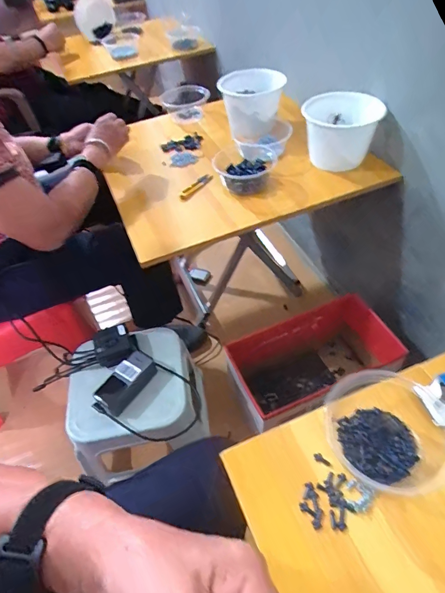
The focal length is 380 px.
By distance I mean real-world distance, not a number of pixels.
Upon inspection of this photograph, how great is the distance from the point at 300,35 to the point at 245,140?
78.7cm

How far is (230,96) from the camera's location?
96.2 cm

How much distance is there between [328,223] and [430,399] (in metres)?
0.769

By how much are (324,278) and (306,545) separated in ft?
3.128

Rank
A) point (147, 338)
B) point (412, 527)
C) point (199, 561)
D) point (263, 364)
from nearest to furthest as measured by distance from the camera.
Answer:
point (199, 561) < point (412, 527) < point (147, 338) < point (263, 364)

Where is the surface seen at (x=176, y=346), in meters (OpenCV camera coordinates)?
(-0.113, 0.121, 0.924)

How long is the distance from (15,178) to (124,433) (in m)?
0.536

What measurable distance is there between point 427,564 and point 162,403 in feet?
1.789

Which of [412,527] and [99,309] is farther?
[99,309]

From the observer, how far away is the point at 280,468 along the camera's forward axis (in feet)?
1.487

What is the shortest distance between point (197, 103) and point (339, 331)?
764mm

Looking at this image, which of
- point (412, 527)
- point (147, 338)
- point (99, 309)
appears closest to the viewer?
point (412, 527)

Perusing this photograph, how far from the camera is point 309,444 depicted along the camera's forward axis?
0.466 m

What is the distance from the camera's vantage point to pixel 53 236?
0.846 meters

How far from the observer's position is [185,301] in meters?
1.495

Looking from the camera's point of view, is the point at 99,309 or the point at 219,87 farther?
the point at 99,309

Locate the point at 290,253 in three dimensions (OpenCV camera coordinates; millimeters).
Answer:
(227, -143, 1256)

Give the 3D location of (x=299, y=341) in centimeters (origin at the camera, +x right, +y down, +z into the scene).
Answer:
(20.8, 12.1, 102.2)

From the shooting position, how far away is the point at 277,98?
94.7cm

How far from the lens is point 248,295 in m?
1.306

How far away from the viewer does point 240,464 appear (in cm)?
45.9

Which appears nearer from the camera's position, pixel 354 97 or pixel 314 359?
pixel 354 97

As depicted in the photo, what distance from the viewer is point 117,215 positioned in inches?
34.63
